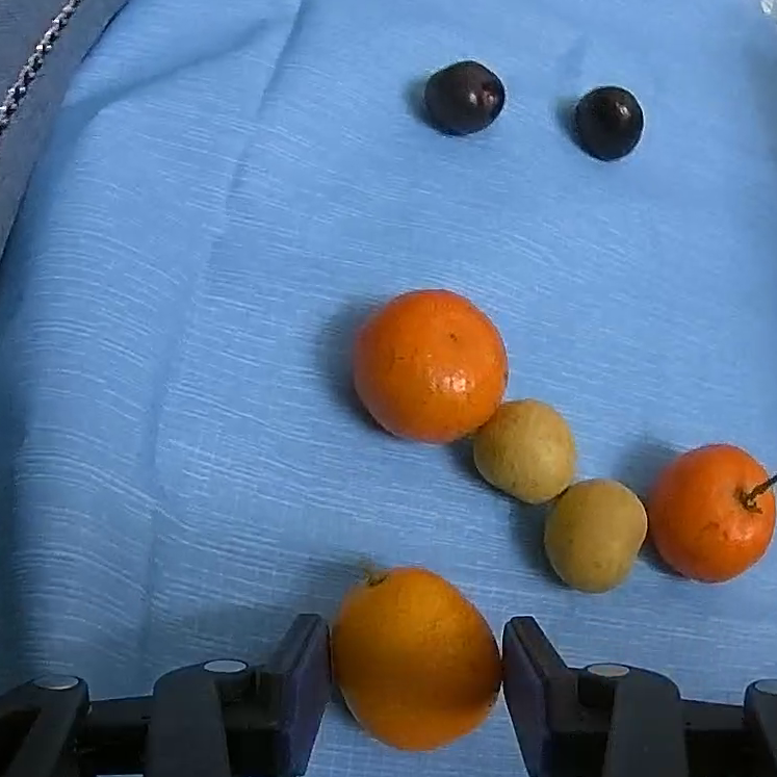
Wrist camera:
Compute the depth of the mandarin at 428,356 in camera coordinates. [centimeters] About 18.2cm from the camera.
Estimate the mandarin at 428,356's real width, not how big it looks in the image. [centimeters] It's about 3.8cm across.
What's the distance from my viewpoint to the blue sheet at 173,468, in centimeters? Depth: 17.3cm.
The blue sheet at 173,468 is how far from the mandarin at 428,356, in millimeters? Roughly 65mm.
